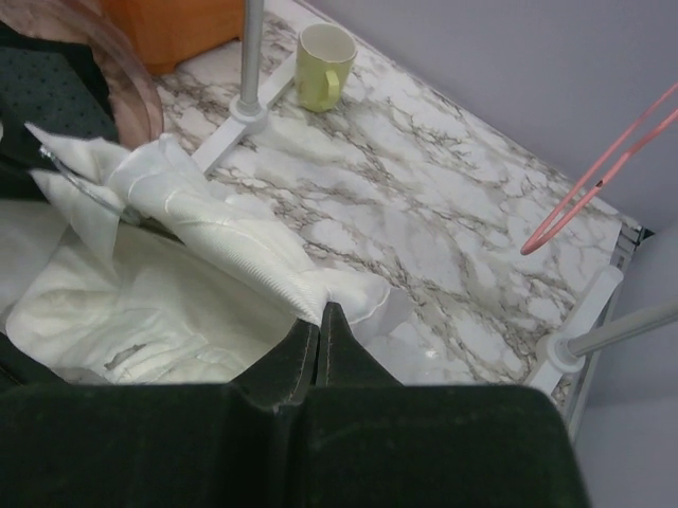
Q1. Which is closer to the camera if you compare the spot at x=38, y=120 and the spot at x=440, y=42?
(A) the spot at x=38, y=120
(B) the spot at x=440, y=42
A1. A

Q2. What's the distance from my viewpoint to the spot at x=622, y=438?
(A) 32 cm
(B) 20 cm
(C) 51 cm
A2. C

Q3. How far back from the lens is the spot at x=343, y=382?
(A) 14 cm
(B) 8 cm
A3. B

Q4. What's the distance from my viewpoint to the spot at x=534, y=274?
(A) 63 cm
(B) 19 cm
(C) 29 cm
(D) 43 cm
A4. A

